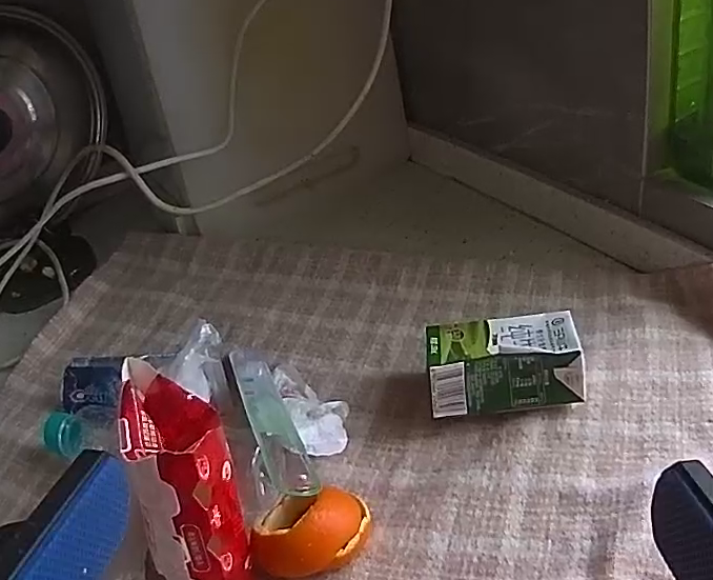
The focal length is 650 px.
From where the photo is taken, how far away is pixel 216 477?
295 millimetres

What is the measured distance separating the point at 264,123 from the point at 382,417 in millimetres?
348

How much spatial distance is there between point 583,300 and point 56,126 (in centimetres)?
63.0

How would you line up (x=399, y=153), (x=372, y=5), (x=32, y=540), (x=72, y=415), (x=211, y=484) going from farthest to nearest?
(x=399, y=153) > (x=372, y=5) > (x=72, y=415) > (x=211, y=484) > (x=32, y=540)

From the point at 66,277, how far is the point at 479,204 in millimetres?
459

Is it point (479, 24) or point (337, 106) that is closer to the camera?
point (479, 24)

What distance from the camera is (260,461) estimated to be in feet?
1.29

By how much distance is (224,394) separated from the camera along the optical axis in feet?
1.55

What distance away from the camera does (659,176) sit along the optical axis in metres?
0.52

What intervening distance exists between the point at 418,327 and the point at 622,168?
23.0 centimetres

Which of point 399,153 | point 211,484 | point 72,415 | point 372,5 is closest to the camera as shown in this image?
point 211,484

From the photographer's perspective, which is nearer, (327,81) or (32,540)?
(32,540)

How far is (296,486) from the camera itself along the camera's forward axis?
0.39 metres

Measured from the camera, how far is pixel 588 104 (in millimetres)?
531

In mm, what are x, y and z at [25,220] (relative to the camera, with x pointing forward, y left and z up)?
(736, 416, 84)

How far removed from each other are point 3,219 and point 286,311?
0.43m

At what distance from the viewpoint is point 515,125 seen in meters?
0.62

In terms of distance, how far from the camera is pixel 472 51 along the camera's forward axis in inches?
24.43

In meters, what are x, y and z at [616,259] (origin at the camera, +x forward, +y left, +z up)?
(0.566, -0.241, 0.027)

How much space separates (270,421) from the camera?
0.41m

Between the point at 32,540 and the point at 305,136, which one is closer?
the point at 32,540

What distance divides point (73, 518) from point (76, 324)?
55.7 centimetres

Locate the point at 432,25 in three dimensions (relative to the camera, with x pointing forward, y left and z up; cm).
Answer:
(64.9, -8.0, 28.2)
